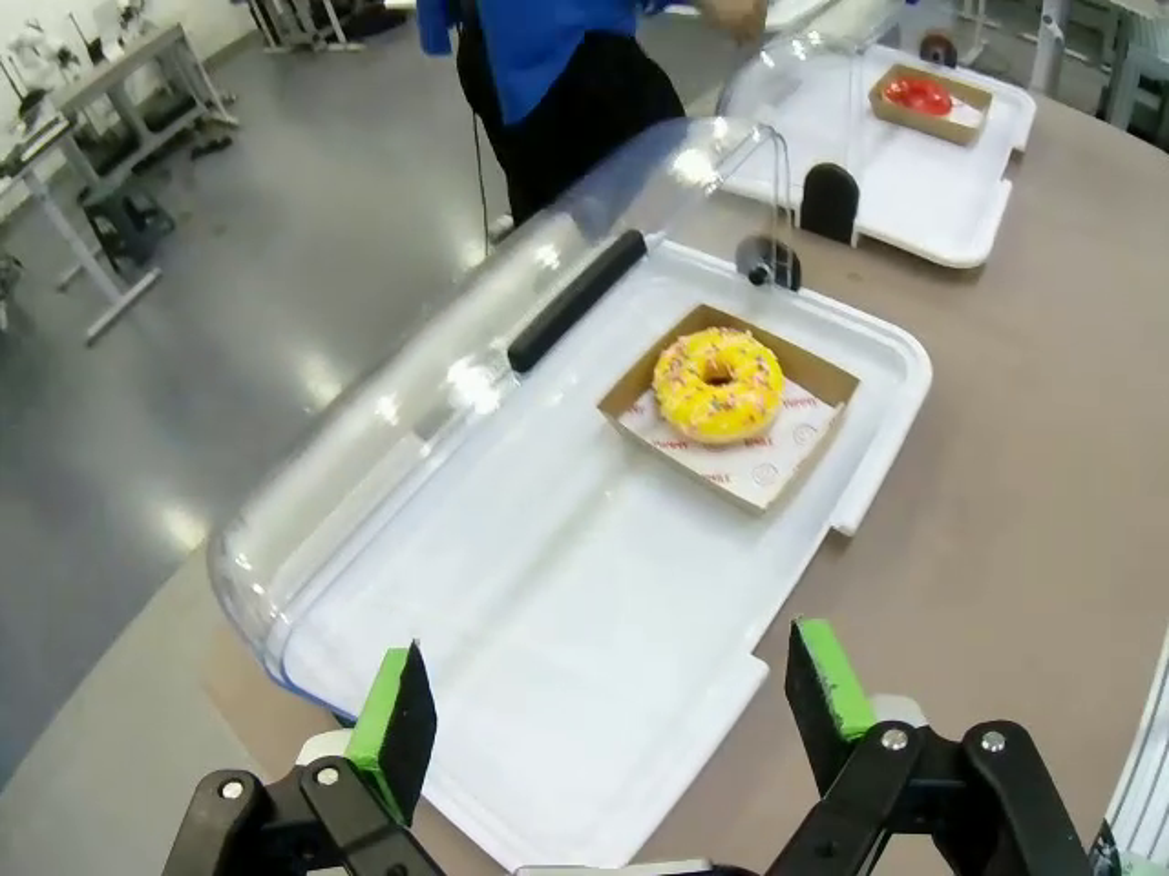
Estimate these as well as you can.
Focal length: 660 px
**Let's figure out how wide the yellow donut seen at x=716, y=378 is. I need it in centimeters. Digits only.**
9.0

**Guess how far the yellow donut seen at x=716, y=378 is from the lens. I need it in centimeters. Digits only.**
47.0

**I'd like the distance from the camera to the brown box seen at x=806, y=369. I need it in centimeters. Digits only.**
46.4

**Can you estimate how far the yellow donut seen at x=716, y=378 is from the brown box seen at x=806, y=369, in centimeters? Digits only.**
6.8

